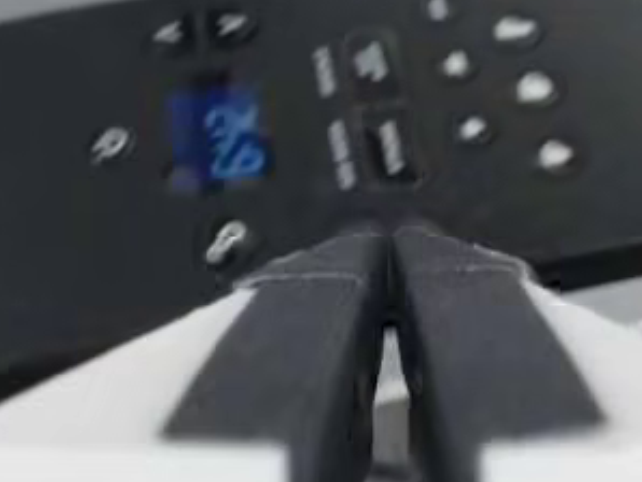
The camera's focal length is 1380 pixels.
what is distance of the spot at pixel column 42, row 134 to the camera
[cm]
25.3 centimetres or so.
How far away does the spot at pixel column 102, row 211 sit from the point where this was shot? [cm]
About 24.1 centimetres from the camera.
From this vantage point, how far off is the spot at pixel column 513, row 93? [cm]
I'd estimate 24.9 centimetres.
Find the distance between the spot at pixel column 388, row 20 and the camera. [cm]
Around 26.2 centimetres.
